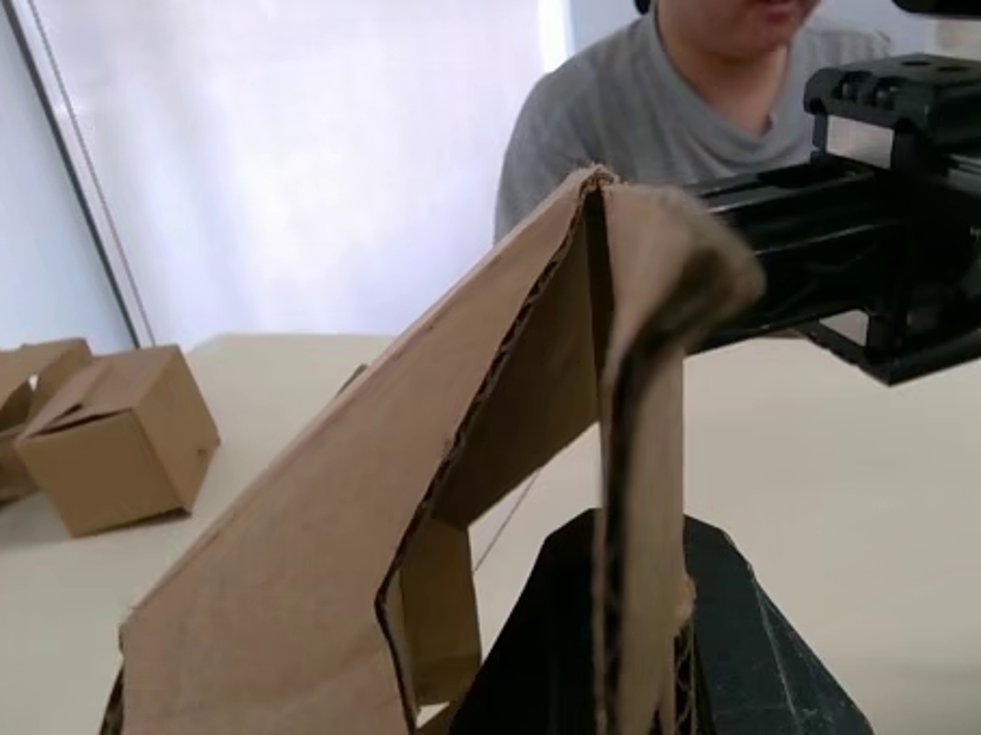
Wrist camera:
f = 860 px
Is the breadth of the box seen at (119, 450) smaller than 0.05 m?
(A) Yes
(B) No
(B)
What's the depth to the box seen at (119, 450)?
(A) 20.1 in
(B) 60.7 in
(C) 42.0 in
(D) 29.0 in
(A)
